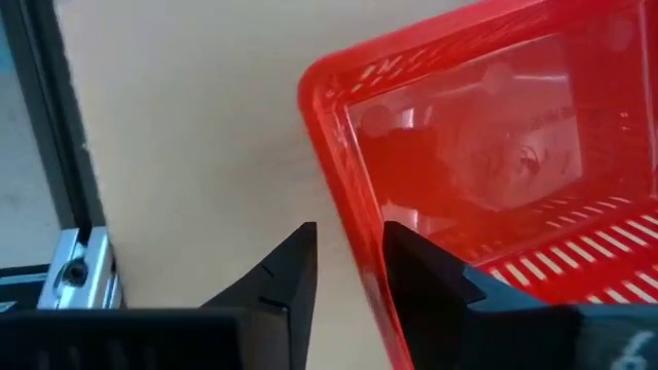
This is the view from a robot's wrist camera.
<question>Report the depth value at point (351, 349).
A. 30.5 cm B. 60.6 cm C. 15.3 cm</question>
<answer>C</answer>
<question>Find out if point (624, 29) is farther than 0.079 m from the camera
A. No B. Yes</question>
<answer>B</answer>
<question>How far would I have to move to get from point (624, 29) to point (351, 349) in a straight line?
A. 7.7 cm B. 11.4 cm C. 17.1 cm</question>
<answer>C</answer>
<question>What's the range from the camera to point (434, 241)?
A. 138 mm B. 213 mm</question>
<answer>A</answer>
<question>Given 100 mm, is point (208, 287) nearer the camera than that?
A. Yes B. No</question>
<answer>B</answer>
